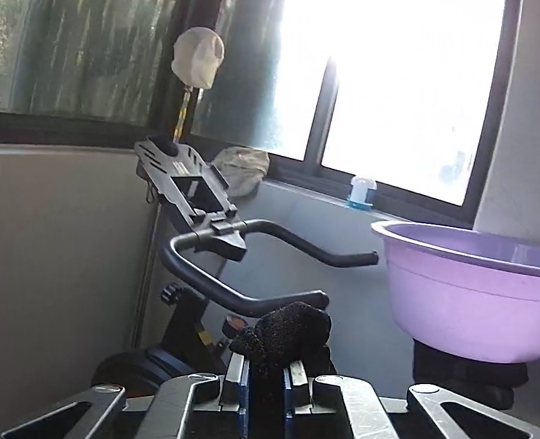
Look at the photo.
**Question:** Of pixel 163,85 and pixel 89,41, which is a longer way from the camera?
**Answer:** Pixel 163,85.

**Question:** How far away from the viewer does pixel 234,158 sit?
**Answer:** Approx. 116.0 cm.

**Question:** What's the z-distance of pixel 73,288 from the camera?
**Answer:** Approx. 102.2 cm.

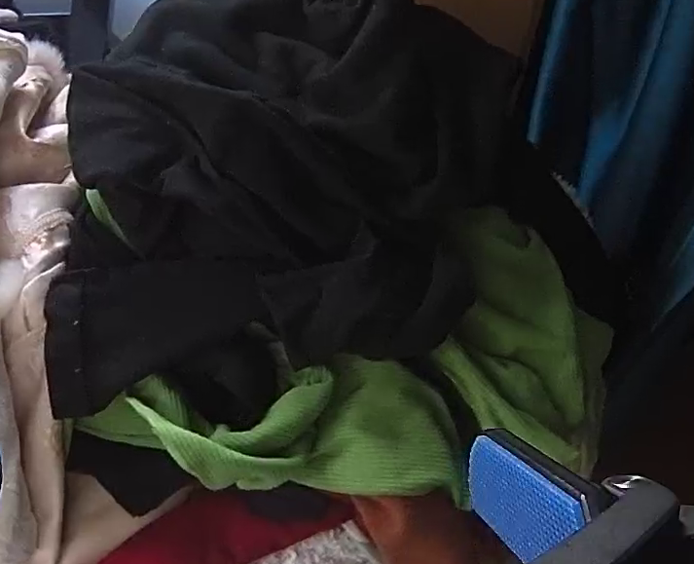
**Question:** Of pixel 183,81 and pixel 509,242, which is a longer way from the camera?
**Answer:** Pixel 509,242.

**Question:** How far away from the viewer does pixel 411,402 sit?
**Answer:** Approx. 38.1 cm.

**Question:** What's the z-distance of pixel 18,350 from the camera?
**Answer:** Approx. 39.5 cm.

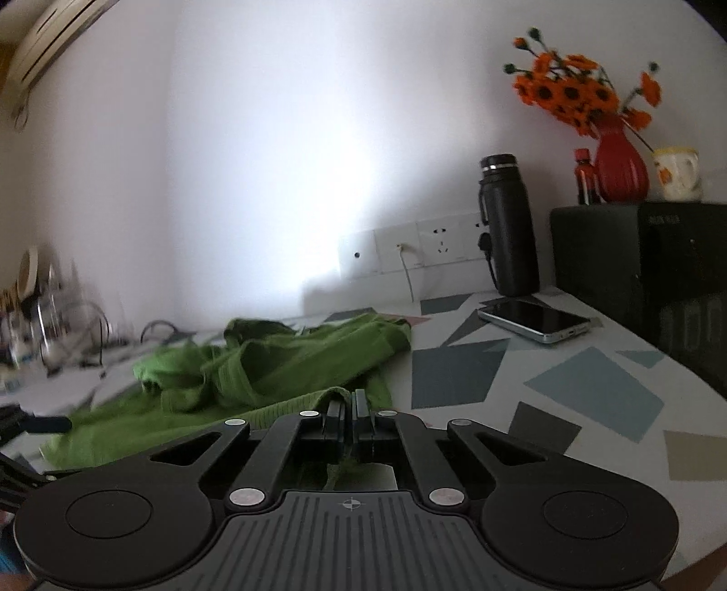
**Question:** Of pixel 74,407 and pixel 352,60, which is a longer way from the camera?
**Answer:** Pixel 352,60.

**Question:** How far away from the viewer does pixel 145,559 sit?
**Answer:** Approx. 3.5 cm.

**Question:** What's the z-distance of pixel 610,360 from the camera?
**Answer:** Approx. 25.0 cm.

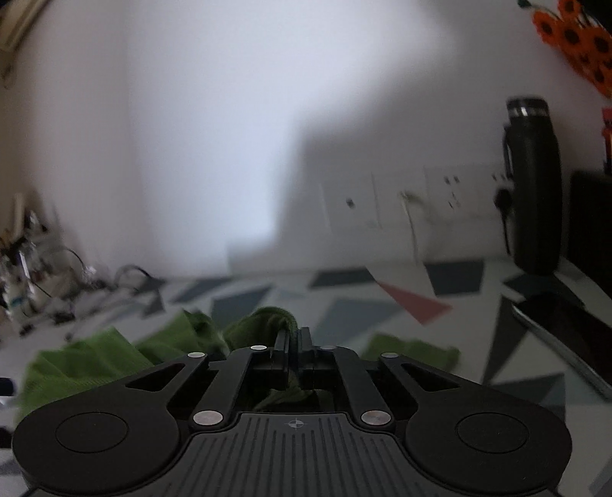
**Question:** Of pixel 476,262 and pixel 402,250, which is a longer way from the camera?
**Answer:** Pixel 402,250.

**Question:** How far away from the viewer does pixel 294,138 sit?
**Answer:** Approx. 44.3 cm.

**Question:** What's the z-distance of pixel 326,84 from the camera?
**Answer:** Approx. 39.0 cm.

